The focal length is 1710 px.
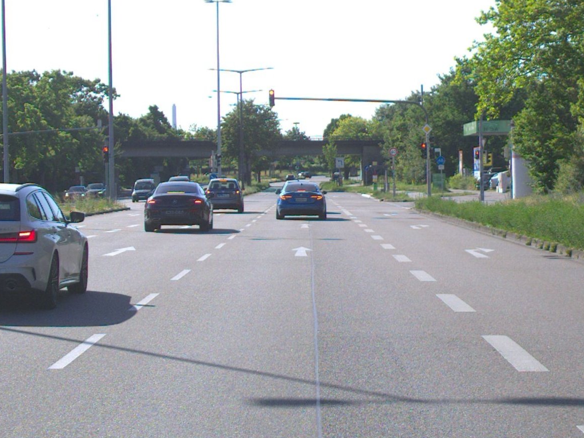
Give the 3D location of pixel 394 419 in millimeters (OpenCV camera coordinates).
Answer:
(655, 1268, 10935)

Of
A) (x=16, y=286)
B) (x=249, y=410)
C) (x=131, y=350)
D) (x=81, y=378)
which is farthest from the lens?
(x=16, y=286)

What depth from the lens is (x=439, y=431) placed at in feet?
34.1

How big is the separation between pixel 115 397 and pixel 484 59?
6356 cm

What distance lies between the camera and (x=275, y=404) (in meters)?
11.5

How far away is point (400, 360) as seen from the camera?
14.3m

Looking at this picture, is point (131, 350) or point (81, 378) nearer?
point (81, 378)

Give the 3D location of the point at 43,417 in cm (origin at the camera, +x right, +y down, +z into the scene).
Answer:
(-155, 123, 1074)

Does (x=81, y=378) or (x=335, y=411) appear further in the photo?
(x=81, y=378)

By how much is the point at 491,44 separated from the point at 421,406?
212 ft

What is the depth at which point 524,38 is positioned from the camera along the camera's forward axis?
7223cm

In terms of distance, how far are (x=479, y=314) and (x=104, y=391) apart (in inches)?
302

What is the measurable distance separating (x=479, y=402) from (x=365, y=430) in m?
1.50

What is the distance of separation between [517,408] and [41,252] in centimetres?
823

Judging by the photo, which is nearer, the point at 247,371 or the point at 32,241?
the point at 247,371

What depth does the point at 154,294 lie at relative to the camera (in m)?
22.0

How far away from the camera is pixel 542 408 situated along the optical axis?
37.1 feet

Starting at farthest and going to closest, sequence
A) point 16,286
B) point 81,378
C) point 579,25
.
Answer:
point 579,25 > point 16,286 > point 81,378

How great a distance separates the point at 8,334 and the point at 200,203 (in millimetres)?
32238

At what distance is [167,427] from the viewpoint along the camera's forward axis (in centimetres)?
1033

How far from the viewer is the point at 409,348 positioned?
15187mm

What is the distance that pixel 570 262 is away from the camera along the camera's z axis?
30523 mm

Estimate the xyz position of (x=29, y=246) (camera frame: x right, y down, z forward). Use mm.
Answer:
(-2831, 288, 18559)
